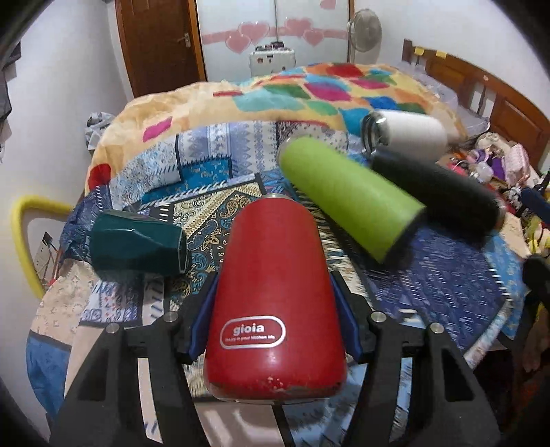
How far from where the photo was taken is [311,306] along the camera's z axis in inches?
3.05

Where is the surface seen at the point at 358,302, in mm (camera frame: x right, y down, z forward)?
(37, 36, 85)

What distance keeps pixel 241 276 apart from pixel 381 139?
10.14 inches

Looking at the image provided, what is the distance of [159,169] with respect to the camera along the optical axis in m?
0.394

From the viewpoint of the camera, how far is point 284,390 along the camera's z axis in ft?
0.170

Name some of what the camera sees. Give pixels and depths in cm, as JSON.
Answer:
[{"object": "black cup", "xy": [437, 192], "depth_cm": 17.9}, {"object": "dark teal cup", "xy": [137, 242], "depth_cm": 14.7}, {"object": "green cup", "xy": [350, 203], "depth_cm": 17.2}, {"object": "white cup", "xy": [408, 134], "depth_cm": 23.0}]

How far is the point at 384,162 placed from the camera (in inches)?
7.78

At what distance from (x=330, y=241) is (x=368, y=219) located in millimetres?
54

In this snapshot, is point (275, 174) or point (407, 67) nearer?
point (275, 174)

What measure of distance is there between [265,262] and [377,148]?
0.626 ft

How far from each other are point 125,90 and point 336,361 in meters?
2.904

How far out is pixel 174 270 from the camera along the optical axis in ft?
0.544

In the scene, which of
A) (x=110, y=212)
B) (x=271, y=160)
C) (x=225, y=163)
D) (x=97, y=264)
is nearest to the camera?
(x=97, y=264)

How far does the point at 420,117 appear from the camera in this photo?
0.781 feet

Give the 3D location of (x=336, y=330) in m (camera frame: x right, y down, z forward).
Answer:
(0.025, 0.044, 0.076)

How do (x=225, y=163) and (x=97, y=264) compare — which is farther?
(x=225, y=163)

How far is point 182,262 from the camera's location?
6.88 inches

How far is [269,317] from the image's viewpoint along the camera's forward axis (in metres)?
0.070
